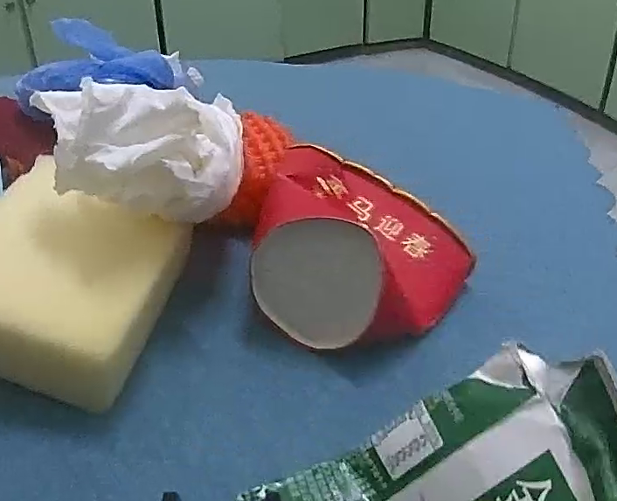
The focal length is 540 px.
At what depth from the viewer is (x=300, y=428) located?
0.163 metres

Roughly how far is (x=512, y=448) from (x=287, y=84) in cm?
36.1

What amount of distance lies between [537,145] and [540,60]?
1990 millimetres

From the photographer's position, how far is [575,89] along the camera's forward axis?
6.310ft

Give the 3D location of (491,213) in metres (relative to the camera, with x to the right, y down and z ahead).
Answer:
(0.096, -0.023, 0.273)

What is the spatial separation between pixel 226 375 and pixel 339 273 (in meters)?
0.052

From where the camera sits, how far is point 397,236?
219mm

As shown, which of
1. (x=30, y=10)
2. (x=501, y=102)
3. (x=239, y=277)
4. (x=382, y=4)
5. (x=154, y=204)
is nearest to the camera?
(x=154, y=204)

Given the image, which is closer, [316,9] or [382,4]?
[316,9]

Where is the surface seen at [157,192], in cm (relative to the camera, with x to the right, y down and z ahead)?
(-4.7, -2.0, 16.7)

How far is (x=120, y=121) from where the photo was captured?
0.158 metres

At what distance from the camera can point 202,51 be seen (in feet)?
5.729

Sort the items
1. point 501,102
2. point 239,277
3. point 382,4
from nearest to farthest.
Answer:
point 239,277
point 501,102
point 382,4

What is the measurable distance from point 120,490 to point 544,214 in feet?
0.819

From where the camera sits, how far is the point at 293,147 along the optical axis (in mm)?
241

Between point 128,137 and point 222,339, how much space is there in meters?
0.080

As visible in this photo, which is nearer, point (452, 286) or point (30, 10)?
point (452, 286)

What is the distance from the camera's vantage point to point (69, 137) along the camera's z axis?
0.503 feet

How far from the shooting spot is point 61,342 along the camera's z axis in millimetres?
145

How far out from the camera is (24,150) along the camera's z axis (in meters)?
0.242

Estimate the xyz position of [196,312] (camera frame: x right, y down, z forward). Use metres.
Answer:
(-0.043, 0.024, 0.202)

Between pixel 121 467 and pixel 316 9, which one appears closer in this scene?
pixel 121 467

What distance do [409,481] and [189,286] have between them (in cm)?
13.0
